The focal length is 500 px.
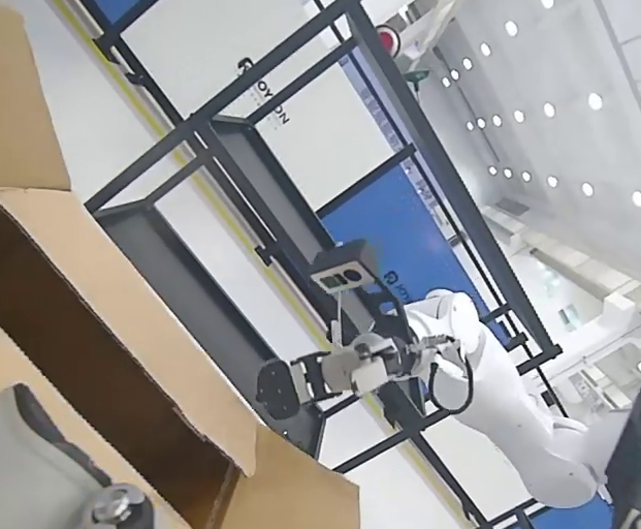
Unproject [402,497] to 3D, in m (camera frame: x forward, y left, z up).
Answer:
(2.674, -0.458, -1.346)

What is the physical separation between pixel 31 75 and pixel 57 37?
8.810ft

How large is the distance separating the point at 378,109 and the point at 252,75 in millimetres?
2213

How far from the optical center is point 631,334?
489.1 centimetres

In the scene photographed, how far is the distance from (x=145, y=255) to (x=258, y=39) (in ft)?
7.100

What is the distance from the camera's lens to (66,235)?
0.364 m

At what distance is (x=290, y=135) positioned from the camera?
10.237 ft

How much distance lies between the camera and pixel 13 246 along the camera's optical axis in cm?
40.6

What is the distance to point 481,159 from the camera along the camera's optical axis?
6880mm

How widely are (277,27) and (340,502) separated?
298.5 centimetres

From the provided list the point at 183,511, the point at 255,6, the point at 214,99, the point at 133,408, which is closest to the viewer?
the point at 183,511

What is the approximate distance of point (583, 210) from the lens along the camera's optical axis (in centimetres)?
651.2

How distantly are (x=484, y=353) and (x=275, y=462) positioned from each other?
0.281 metres

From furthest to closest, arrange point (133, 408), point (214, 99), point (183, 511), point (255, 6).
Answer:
point (255, 6)
point (214, 99)
point (133, 408)
point (183, 511)

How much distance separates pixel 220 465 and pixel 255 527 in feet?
0.222

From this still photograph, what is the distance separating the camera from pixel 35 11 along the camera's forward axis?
2.655 meters

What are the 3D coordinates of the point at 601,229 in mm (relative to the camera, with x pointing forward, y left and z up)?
(6279, -3702, 515)

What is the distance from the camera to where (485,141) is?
22.485ft

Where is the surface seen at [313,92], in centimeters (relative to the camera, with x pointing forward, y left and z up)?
(303.2, 2.9, 94.9)

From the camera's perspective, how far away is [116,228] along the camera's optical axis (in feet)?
3.935

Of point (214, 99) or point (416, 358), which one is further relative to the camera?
point (214, 99)

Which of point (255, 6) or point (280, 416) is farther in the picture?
point (255, 6)
